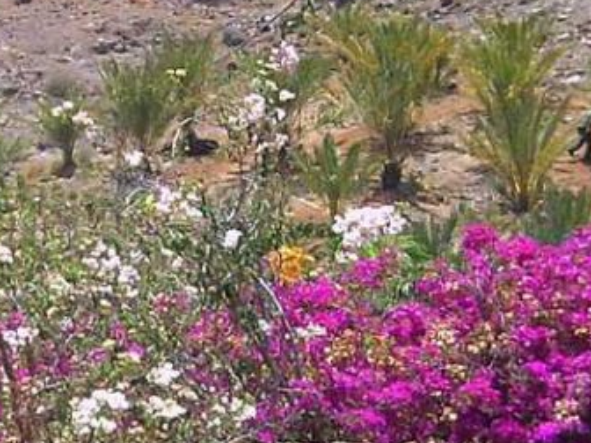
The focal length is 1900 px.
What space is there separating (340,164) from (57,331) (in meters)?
7.60

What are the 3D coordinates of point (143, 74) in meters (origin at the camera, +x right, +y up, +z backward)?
(-1.29, 1.26, -16.26)

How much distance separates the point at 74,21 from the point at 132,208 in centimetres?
1499

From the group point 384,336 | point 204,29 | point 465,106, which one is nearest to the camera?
point 384,336

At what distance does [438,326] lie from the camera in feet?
20.4

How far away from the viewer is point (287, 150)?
726 centimetres

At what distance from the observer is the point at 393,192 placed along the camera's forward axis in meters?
14.8

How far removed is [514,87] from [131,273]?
913 cm

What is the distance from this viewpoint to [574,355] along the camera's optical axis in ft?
20.1

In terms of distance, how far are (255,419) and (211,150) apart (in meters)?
10.2

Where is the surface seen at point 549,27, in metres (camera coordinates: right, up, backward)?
(2.46, 1.91, -19.17)

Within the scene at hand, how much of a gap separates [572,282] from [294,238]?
6.47 feet

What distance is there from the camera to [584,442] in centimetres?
608

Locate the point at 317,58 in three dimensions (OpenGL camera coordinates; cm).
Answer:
(19, 143, -1687)

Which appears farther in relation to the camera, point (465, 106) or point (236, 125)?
point (465, 106)

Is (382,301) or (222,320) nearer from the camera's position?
(222,320)

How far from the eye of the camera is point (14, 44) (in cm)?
2093

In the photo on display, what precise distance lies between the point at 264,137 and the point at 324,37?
1197 centimetres

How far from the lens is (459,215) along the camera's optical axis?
12.2m

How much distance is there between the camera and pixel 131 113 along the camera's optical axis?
15.6 metres

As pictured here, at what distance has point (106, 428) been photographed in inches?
210

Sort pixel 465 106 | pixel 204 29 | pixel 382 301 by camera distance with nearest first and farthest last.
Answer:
pixel 382 301, pixel 465 106, pixel 204 29

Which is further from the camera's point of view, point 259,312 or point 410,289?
point 410,289
